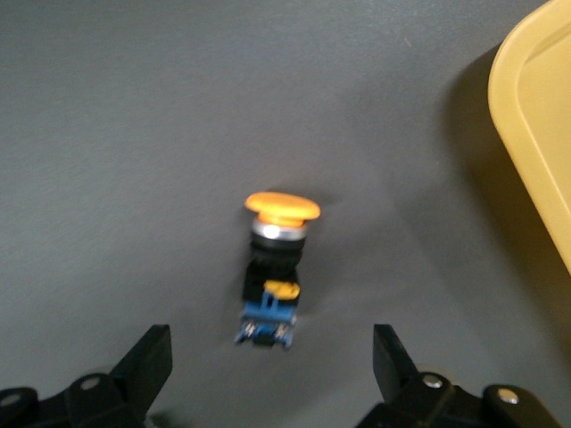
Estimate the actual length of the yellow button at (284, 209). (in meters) 0.038 meters
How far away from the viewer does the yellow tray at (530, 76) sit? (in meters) 0.192 meters
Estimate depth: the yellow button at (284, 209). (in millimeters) 173 millimeters
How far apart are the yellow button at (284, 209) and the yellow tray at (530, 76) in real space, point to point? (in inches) 6.2 inches
